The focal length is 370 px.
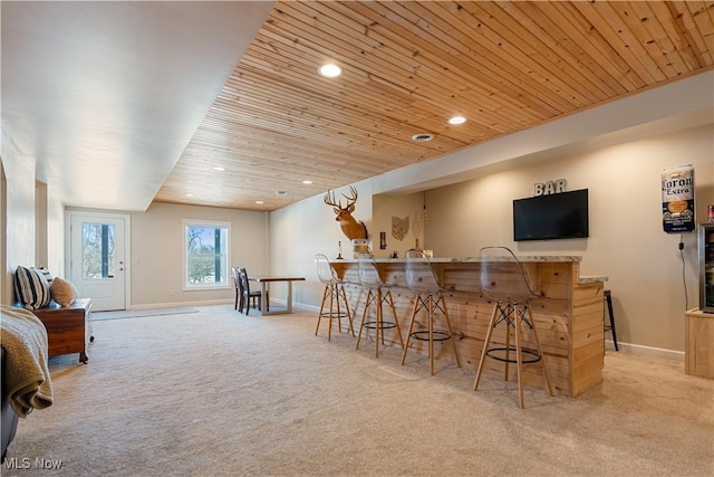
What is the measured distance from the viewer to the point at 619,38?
2.36 metres

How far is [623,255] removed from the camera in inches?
156

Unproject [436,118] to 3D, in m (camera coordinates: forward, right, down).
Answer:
(3.64, 0.79, -1.18)

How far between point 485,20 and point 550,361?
236cm

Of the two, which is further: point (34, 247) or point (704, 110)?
point (34, 247)

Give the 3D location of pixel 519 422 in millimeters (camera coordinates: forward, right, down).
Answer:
(2195, 964, 1093)

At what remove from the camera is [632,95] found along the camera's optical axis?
3146mm

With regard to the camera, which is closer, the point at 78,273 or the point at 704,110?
the point at 704,110

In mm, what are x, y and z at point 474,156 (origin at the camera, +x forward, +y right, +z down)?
(4477, 1426, -986)

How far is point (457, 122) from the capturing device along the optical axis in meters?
3.74

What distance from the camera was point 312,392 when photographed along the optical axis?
2736 millimetres

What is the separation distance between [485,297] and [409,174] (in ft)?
8.71

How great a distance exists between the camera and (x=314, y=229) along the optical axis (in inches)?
300

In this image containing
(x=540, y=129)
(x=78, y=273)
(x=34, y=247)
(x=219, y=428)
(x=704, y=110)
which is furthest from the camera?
(x=78, y=273)

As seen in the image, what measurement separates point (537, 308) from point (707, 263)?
1.64 m

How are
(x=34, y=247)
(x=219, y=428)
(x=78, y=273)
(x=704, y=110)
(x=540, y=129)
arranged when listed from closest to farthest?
(x=219, y=428), (x=704, y=110), (x=540, y=129), (x=34, y=247), (x=78, y=273)

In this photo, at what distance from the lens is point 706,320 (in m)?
2.98

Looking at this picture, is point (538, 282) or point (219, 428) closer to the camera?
point (219, 428)

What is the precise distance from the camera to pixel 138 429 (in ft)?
7.13

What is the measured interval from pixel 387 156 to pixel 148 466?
13.4 ft

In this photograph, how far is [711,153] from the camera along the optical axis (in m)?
3.39

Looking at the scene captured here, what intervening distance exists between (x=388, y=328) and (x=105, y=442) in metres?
2.69

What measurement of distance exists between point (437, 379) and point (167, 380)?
2.24m
